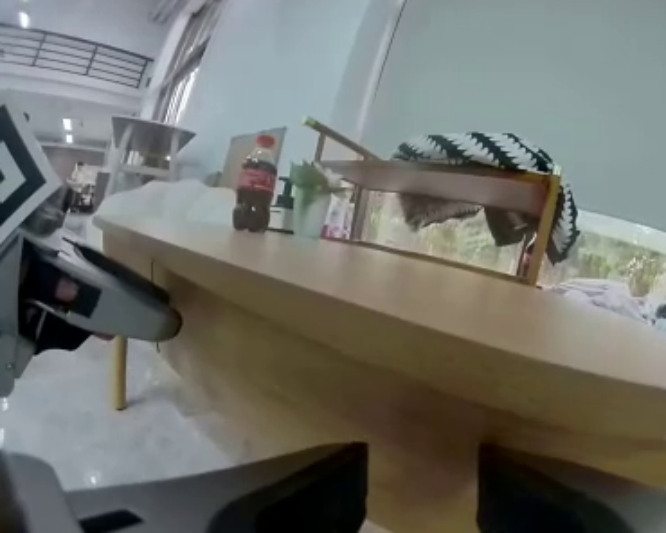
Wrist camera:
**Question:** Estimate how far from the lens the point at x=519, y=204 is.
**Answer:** Estimated at 0.617 metres.

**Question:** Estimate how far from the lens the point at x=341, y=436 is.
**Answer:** Estimated at 0.106 metres.

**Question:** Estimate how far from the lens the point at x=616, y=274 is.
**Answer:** Estimated at 0.742 metres.

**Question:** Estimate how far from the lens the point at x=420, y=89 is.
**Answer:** Estimated at 1.174 metres.

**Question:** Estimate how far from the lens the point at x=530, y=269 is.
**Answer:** Estimated at 0.458 metres.

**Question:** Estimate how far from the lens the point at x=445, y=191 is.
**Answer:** Estimated at 0.754 metres.

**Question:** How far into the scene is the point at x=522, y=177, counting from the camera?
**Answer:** The camera is 0.454 metres from the point at x=522, y=177.

